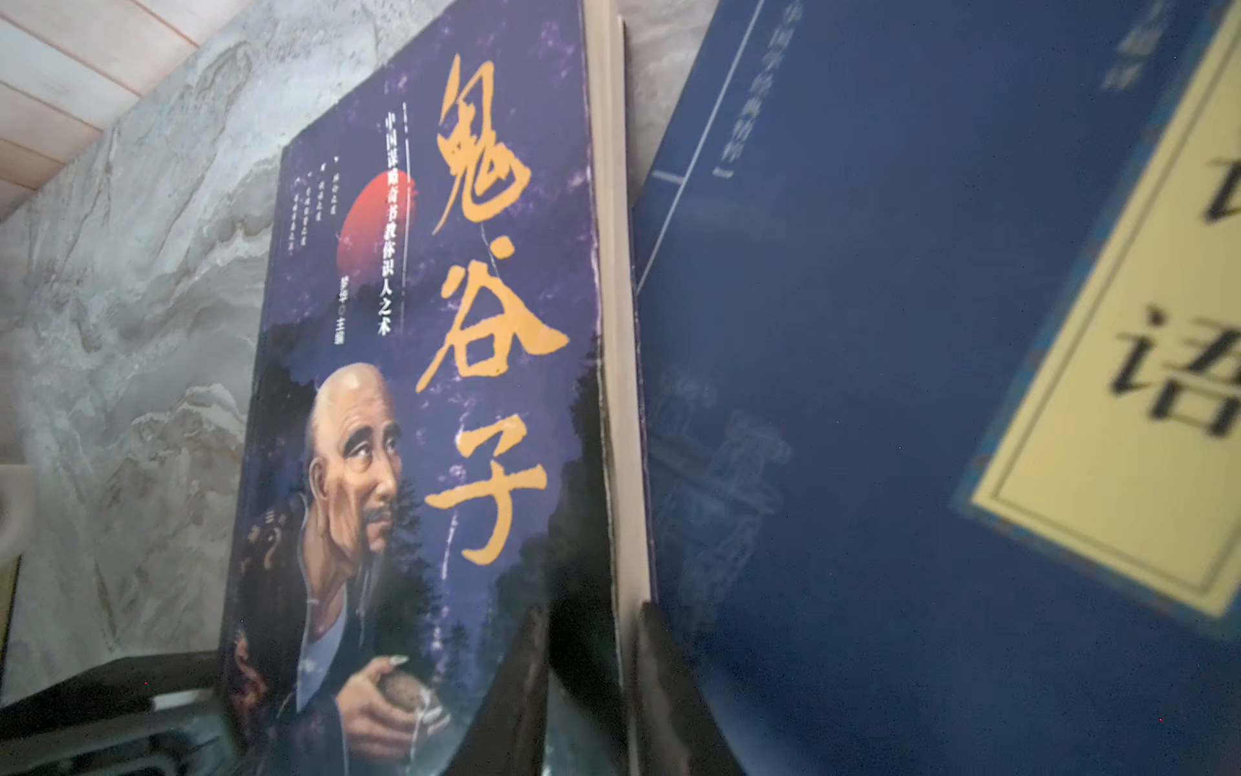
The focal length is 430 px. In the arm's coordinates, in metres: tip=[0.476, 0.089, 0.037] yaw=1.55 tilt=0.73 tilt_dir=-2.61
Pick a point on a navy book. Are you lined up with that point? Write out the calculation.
Navy book: at (873, 403)
Going straight down, the gripper lands at: (599, 630)
Error right in the picture ≈ 0.055 m
Error up in the picture ≈ 0.045 m
Picture right, in the arm's axes = (cos(yaw), sin(yaw)) = (cos(1.55), sin(1.55)) = (0.021, 1.000)
Picture up, in the arm's axes = (-sin(yaw), cos(yaw)) = (-1.000, 0.021)
Move = error right × picture right + error up × picture up = 0.055 × (0.021, 1.000) + 0.045 × (-1.000, 0.021) = (-0.044, 0.056) m
Goal = tip + move = (0.476, 0.089) + (-0.044, 0.056) = (0.432, 0.145) m
Distance to move = √((-0.044)² + 0.056²) = 0.071 m
Lined up (within 0.02 m)? 0.071 ≥ 0.02, so no
